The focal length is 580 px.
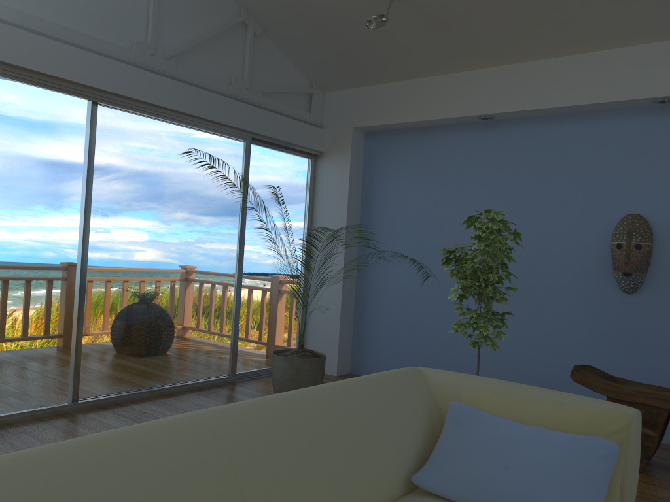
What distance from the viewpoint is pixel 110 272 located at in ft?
12.3

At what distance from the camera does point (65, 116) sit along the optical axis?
3.48 m

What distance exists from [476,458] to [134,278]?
280 cm

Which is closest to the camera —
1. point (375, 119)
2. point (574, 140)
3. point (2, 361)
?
point (2, 361)

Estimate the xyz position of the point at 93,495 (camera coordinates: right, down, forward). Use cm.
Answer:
(-47, 47, 112)

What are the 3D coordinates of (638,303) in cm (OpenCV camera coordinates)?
(202, 35, 386)

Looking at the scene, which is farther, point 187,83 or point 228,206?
point 228,206

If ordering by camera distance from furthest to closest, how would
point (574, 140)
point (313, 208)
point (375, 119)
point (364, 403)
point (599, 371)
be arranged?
point (313, 208), point (375, 119), point (574, 140), point (599, 371), point (364, 403)

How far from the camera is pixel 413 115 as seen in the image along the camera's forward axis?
15.6 ft

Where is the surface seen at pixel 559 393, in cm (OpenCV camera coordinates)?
(78, 49, 200)

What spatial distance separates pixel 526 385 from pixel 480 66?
2.99 metres

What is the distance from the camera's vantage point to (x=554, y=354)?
4.18 meters

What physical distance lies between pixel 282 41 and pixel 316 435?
3.90 m

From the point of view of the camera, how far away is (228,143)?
4.49 m

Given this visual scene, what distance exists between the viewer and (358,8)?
4.17 metres

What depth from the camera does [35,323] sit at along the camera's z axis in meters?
3.39

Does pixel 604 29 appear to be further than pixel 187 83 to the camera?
No

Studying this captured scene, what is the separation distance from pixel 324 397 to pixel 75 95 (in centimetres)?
269

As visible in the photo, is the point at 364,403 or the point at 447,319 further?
the point at 447,319

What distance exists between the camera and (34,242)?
337 centimetres

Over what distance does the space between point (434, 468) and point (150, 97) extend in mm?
3049

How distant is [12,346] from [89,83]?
63.2 inches

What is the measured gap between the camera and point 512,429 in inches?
72.2
